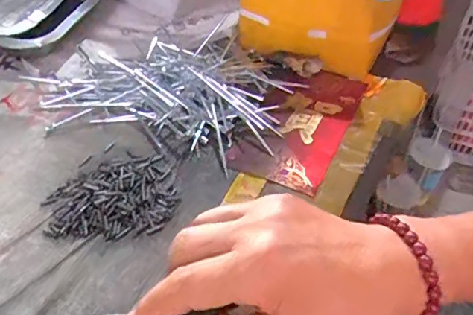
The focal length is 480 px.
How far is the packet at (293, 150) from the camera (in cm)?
44.9
